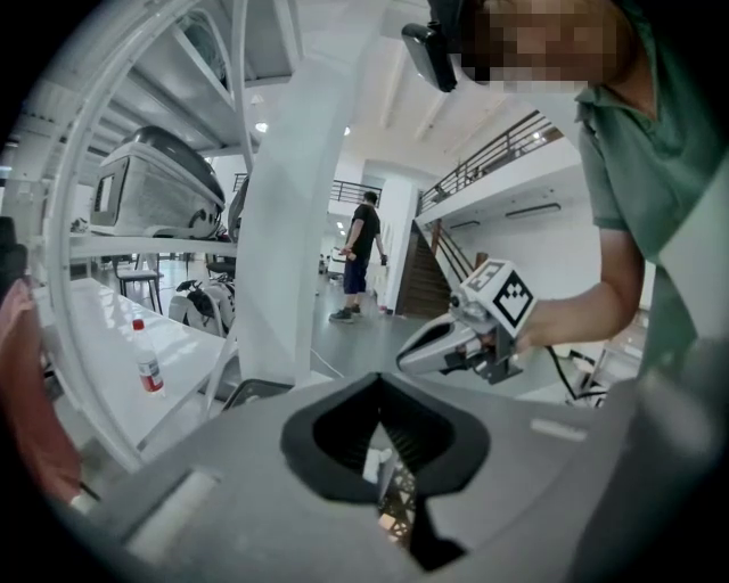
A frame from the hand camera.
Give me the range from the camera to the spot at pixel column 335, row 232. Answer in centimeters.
I'd say 615.8 centimeters.
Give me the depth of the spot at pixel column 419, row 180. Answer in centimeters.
About 607.5 centimeters from the camera.
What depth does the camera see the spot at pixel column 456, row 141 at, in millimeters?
It's 4766 millimeters away.
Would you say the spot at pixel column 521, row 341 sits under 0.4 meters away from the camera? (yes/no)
Yes
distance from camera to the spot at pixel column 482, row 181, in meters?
2.782 meters, roughly.
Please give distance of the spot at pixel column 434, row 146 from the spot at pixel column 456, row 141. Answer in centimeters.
Somewhere around 91.0 centimeters.
